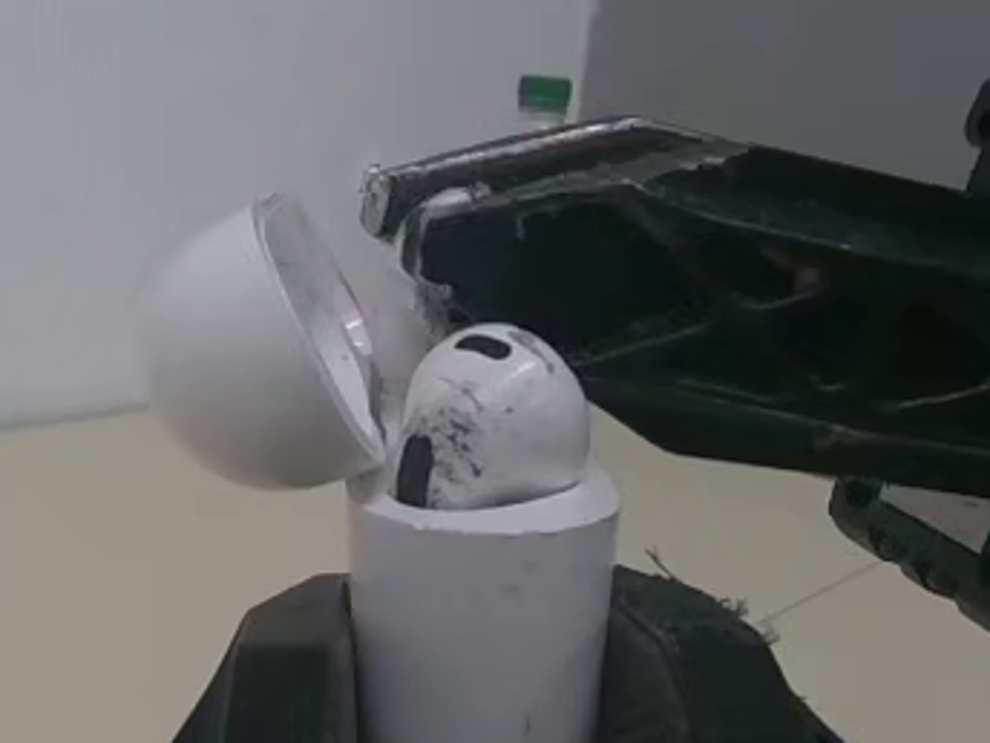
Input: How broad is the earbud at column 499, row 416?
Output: roughly 1.3 centimetres
